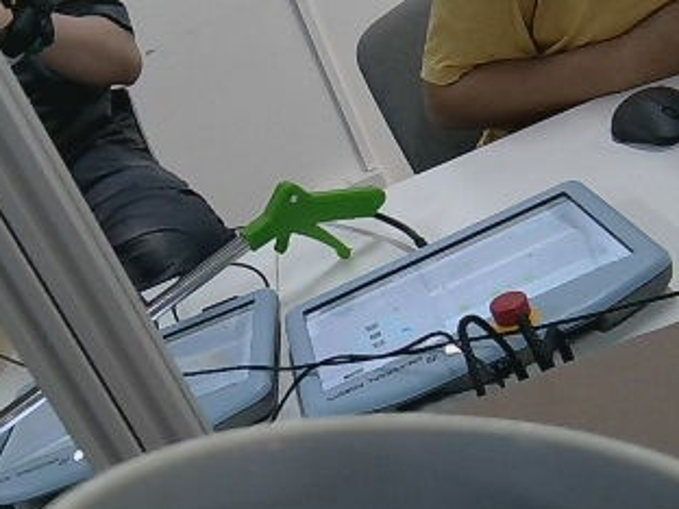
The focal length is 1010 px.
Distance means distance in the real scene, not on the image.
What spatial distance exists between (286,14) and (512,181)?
137.7 cm

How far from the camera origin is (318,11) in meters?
2.350

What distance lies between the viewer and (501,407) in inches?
21.00

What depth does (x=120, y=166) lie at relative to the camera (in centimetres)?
147.9

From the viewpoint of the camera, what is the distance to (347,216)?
1051 millimetres

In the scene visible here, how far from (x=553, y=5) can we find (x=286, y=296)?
1.538 ft

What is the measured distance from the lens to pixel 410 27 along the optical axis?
59.20 inches

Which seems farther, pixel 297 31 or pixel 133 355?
pixel 297 31

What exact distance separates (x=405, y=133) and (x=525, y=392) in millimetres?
1057

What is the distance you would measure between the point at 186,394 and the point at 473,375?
24.5 centimetres

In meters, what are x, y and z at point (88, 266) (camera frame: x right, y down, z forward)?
(-0.121, 0.006, 0.481)

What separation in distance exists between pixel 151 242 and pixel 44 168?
848 mm

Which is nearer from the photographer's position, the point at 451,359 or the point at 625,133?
the point at 451,359

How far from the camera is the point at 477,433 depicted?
0.143 m

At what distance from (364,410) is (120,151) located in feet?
3.022

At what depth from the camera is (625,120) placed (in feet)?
3.426

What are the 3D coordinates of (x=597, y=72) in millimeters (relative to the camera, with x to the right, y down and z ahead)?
(295, -207, 1188)

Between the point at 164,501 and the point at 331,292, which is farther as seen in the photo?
the point at 331,292

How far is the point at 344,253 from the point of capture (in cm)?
107.3

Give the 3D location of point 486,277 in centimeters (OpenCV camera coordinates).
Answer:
(12.2, 2.0, 84.6)

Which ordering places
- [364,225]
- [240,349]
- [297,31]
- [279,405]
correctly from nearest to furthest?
[279,405]
[240,349]
[364,225]
[297,31]

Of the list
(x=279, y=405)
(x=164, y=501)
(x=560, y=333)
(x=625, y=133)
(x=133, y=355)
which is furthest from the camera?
(x=625, y=133)

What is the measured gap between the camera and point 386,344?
81.2cm
